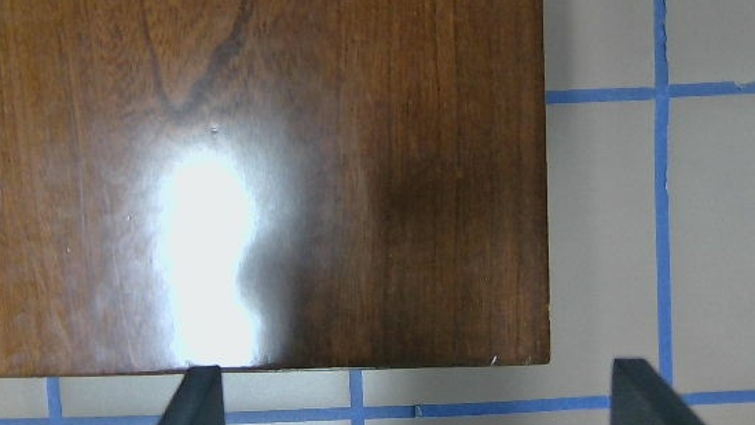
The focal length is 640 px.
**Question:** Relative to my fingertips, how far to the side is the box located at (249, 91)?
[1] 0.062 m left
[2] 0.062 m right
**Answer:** [1]

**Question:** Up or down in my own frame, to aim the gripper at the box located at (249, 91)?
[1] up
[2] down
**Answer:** [1]

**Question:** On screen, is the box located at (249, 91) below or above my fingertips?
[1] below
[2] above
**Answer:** [2]

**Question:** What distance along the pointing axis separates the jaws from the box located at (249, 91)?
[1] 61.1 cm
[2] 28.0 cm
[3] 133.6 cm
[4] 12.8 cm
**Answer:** [4]

